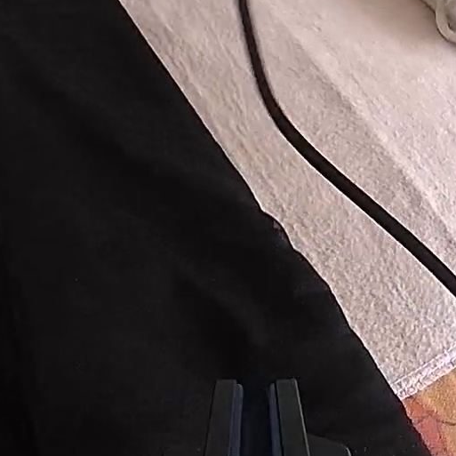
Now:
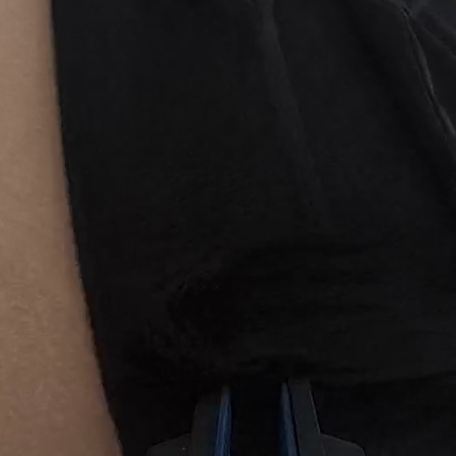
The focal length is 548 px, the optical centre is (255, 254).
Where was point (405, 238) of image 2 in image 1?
out of view
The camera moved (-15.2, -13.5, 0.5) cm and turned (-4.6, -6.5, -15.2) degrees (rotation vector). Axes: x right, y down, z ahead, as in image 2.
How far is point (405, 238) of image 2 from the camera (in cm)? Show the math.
Same point in image 1: out of view, so can't triangulate
Estimated depth ≈ 17.9 cm
